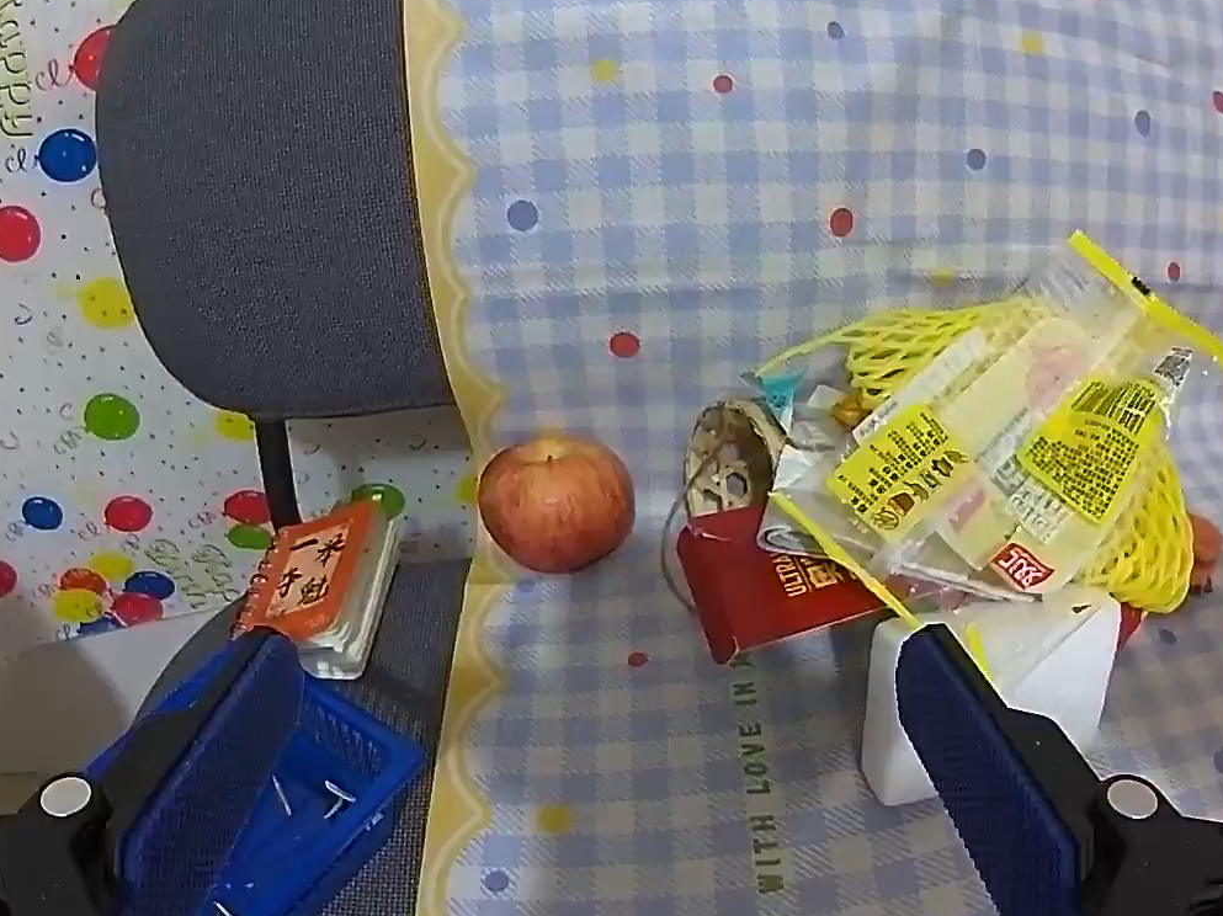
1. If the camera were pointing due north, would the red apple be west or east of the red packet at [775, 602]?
West.
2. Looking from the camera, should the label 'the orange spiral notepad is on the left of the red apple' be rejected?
No.
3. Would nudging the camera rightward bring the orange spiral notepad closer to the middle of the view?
No.
